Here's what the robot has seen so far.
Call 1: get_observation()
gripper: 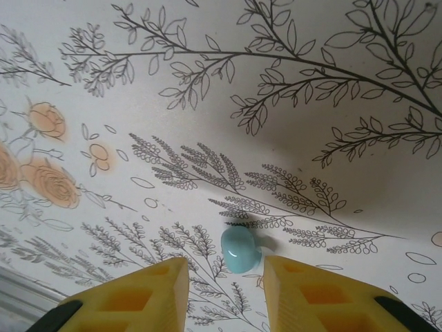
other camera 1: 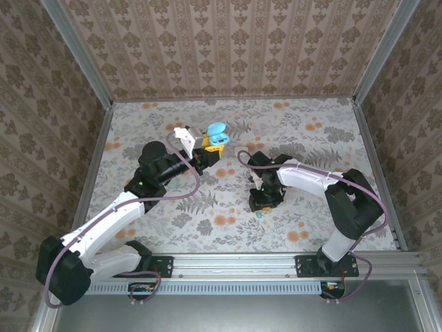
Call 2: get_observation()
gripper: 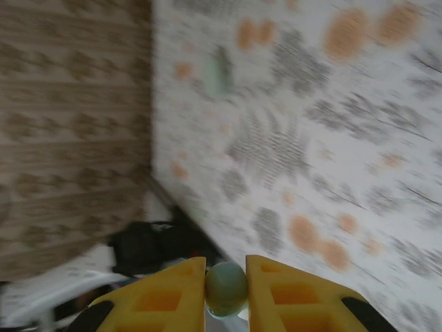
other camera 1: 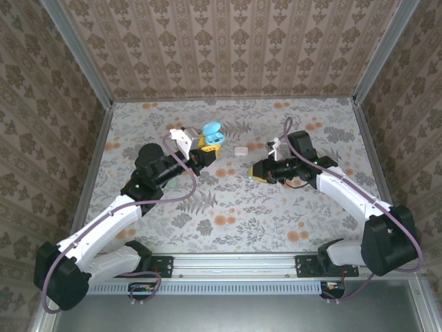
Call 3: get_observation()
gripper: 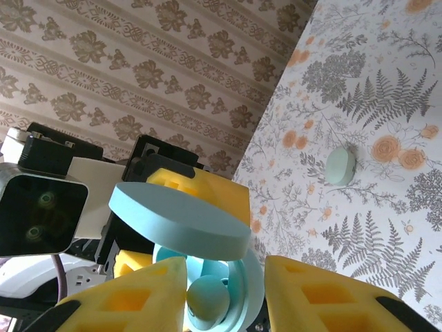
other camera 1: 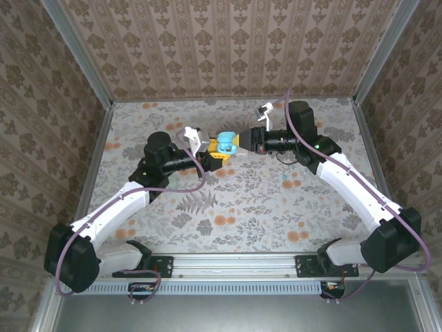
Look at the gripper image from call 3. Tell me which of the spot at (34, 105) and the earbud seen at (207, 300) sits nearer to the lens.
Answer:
the earbud seen at (207, 300)
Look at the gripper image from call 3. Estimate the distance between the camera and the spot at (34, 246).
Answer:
0.136 metres
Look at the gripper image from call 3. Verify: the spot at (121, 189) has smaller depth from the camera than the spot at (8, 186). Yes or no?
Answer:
yes
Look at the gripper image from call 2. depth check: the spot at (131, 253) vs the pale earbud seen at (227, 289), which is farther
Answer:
the spot at (131, 253)
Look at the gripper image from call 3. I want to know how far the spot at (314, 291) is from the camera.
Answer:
0.071 metres
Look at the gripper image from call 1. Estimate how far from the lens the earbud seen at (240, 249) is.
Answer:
0.110 metres
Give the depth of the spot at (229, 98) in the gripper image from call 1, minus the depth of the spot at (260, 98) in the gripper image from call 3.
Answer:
-0.675 metres
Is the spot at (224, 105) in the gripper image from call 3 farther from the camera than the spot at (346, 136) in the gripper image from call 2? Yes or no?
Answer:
yes
